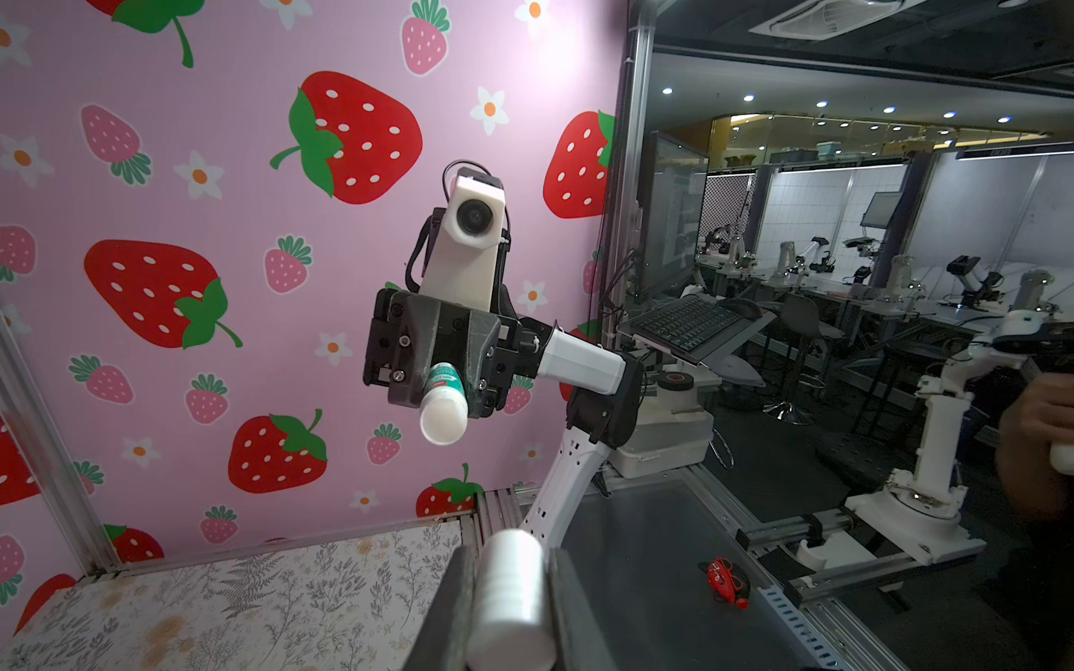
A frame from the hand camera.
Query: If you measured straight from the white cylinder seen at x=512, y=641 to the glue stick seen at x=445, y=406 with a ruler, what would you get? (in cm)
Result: 14.7 cm.
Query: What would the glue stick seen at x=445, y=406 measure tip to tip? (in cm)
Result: 5.0 cm.
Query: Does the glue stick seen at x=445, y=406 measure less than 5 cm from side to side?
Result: Yes.
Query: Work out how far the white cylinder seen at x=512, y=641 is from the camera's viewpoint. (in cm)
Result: 6.4 cm.
